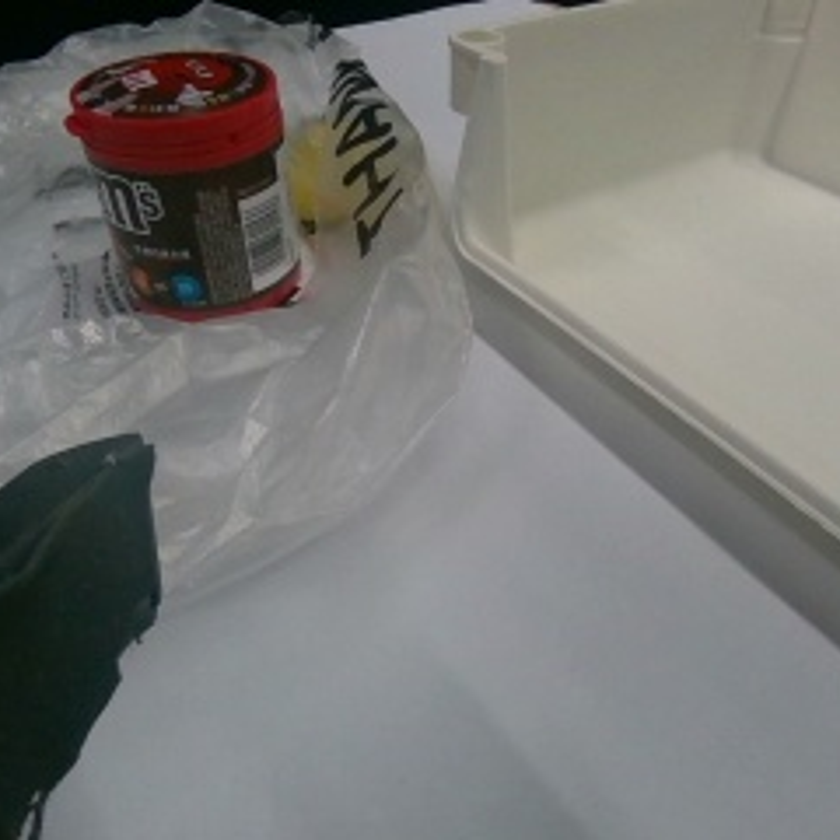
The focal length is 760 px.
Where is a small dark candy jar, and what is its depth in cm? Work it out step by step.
Location: (187, 180)
Edge pixels: (102, 199), (281, 169)
Apparent span = sqrt((281 - 102)**2 + (199 - 169)**2) = 181 px
Physical span ~ 5.7 cm
Depth = focal length * physical span / apparent span = 760 * 5.7 / 181 = 23.9 cm
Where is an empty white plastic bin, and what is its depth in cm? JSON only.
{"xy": [820, 278], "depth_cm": 29.6}
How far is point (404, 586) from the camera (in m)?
0.191
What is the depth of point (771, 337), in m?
0.266
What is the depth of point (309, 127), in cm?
35.1
